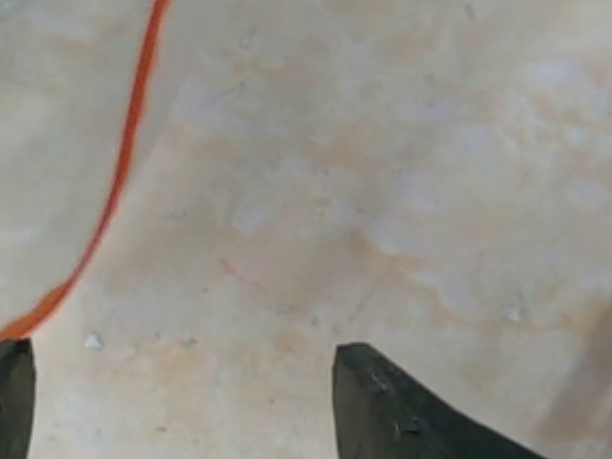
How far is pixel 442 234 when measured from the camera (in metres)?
0.338

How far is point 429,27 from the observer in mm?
350

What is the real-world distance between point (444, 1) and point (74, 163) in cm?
17.2

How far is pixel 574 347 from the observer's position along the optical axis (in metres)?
0.324

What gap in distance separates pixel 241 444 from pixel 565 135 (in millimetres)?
175

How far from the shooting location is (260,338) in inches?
13.62

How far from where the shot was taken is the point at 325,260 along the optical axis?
34.5cm

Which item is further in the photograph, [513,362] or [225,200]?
[225,200]

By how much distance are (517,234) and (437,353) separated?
0.054 metres

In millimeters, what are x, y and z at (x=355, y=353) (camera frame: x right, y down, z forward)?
(7, 20, 135)

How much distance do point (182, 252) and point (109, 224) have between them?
1.44 inches

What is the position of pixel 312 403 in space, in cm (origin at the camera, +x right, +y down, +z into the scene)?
(0.2, 6.9, 33.9)

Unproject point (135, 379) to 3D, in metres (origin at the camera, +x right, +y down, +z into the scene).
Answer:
(-0.073, 0.064, 0.354)

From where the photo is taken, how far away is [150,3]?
375mm

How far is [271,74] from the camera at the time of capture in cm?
36.0

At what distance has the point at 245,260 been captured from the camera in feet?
1.153

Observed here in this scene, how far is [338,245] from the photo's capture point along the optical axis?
345 millimetres

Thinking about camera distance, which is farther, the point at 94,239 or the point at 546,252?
the point at 94,239

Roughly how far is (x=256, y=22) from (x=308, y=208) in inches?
3.33

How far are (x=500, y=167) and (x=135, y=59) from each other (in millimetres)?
163

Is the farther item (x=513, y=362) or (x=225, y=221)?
(x=225, y=221)
